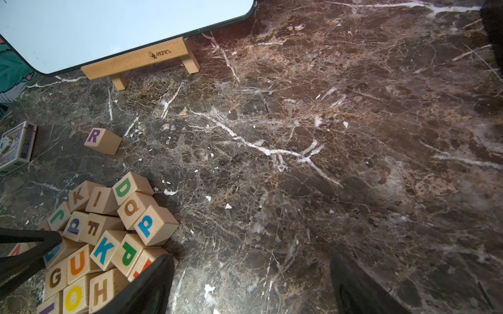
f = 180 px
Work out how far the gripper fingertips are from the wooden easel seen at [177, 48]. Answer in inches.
10.9in
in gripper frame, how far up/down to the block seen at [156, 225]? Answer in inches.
2.1in down
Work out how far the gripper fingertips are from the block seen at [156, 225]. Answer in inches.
5.5in
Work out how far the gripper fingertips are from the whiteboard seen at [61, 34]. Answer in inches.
16.3in
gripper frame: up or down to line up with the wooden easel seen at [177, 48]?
up
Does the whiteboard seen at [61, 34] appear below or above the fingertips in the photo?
above
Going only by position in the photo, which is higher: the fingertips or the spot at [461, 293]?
the fingertips
